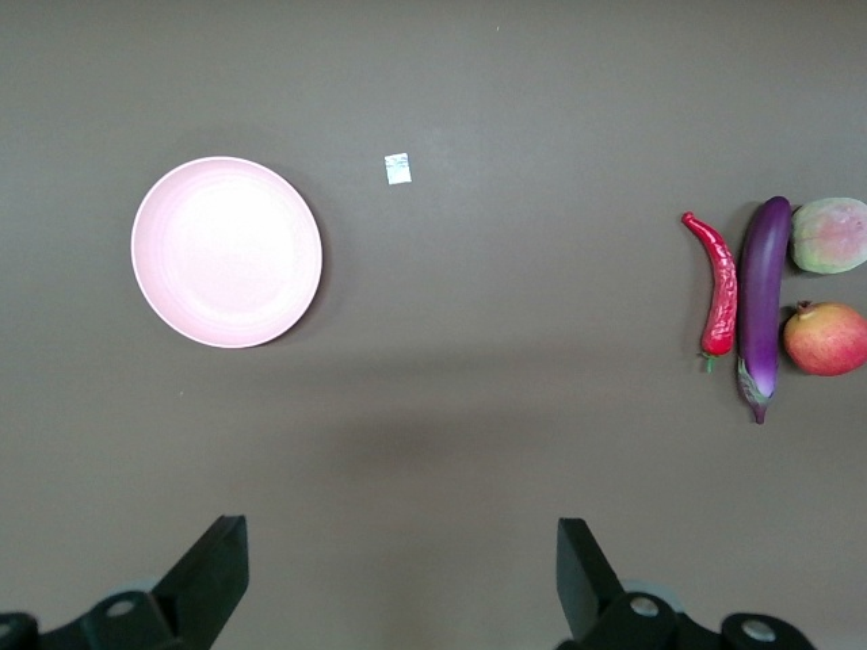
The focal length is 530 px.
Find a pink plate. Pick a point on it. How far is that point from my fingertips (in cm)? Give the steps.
Where the fingertips would meet: pixel (404, 529), depth ≈ 16.4 cm
Pink plate: pixel (226, 244), depth ≈ 55.6 cm
Ahead = object depth − fingertip depth = 55.6 − 16.4 = 39.2 cm
Right of the fingertips ≈ -21.4 cm
Down from the fingertips ≈ -15.4 cm
Straight-line distance = √(ahead² + right² + down²) = √(39.2² + (-21.4)² + (-15.4)²) = 47.2 cm
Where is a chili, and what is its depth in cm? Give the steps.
Pixel: (718, 339)
Edge pixels: (705, 224), (725, 354)
Apparent span = √((725 − 705)² + (354 − 224)²) = 132 px
Actual span ≈ 14.2 cm
Depth = focal length × actual span / apparent span = 530 × 14.2 / 132 = 57.0 cm
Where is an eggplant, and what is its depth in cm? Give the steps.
Pixel: (766, 244)
Edge pixels: (750, 406), (770, 199)
Apparent span = √((770 − 750)² + (406 − 199)²) = 208 px
Actual span ≈ 22.5 cm
Depth = focal length × actual span / apparent span = 530 × 22.5 / 208 = 57.3 cm
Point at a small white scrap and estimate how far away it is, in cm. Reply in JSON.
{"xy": [398, 161], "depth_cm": 55.3}
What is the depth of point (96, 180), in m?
0.550
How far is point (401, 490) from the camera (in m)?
0.612
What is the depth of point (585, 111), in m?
0.548
